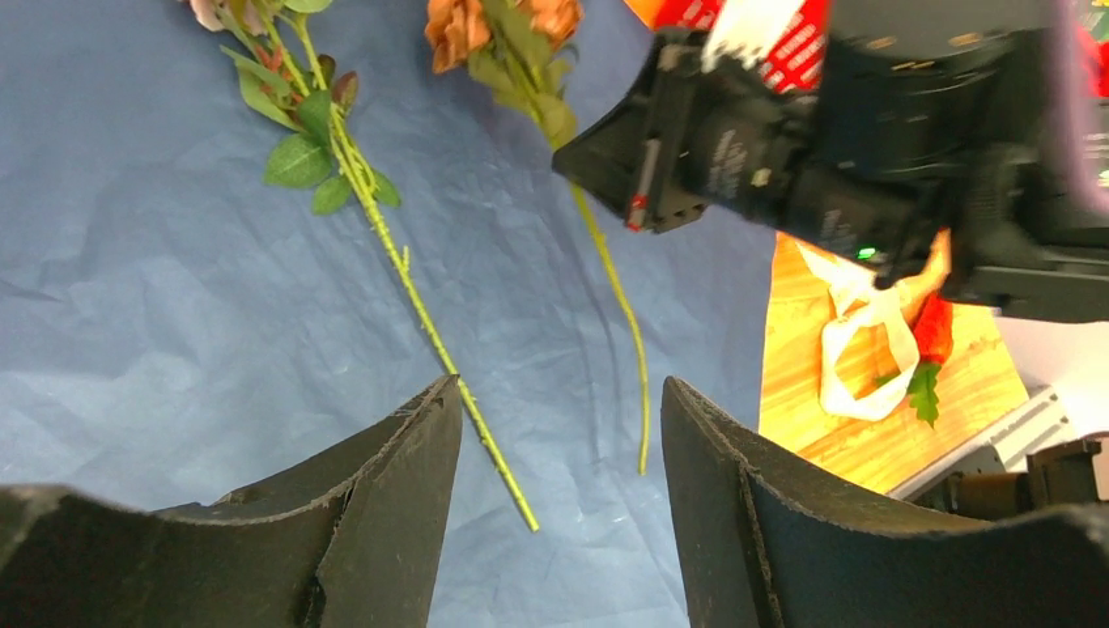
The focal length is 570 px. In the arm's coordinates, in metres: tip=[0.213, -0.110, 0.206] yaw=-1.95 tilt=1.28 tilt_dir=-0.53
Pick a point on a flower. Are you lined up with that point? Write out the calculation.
Flower: pixel (455, 32)
Where the gripper would land if lowered straight down: (398, 460)
Gap right in the picture ≈ -0.008 m, after correcting for the viewing angle (in raw pixels, the point is right of the landing spot)
Gap up in the picture ≈ 0.237 m
Picture right, in the arm's axes = (cos(yaw), sin(yaw)) = (cos(-1.95), sin(-1.95)) = (-0.370, -0.929)
Picture up, in the arm's axes = (-sin(yaw), cos(yaw)) = (0.929, -0.370)
Move = gap right · picture right + gap up · picture up = -0.008 · (-0.370, -0.929) + 0.237 · (0.929, -0.370) = (0.223, -0.080) m
New position = tip + move = (0.213, -0.110) + (0.223, -0.080) = (0.436, -0.190) m
Distance to move = √(0.223² + (-0.080)²) = 0.237 m
Lined up (within 0.02 m)? 0.237 ≥ 0.02, so no
